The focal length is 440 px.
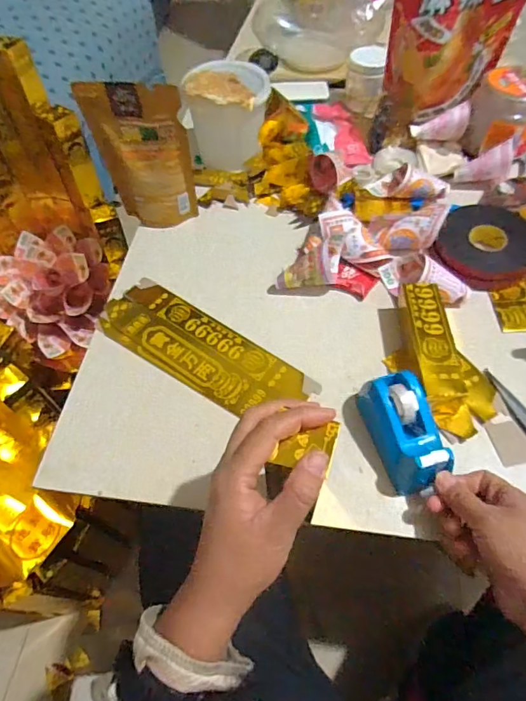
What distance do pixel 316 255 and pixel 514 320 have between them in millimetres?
252

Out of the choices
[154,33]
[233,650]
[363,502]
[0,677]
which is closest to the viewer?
[233,650]

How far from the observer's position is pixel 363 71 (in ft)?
2.423

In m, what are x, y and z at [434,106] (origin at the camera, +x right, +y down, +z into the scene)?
(0.275, -0.390, 0.709)

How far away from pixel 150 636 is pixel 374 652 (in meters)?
0.643

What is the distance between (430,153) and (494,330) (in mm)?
326

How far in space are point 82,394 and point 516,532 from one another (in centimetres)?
43.6

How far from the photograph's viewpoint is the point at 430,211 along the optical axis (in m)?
0.578

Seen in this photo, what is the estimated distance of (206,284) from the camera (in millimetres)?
585

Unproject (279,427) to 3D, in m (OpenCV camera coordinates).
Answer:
(0.011, 0.052, 0.299)

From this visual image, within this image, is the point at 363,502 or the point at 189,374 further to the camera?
the point at 189,374

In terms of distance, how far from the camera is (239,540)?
281mm

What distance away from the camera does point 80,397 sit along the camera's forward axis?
496 mm

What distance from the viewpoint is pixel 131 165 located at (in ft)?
1.852

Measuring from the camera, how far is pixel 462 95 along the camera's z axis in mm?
694

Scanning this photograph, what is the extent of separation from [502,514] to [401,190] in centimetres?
44.9

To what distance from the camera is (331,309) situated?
551 millimetres

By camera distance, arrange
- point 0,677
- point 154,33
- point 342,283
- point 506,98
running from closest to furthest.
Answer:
point 342,283, point 506,98, point 0,677, point 154,33

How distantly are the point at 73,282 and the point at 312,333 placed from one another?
51.0cm

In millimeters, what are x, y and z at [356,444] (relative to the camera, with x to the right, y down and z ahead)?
(97, 97, 460)

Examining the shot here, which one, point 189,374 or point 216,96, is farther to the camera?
point 216,96

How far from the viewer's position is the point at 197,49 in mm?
1946

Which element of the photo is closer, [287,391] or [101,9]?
[287,391]
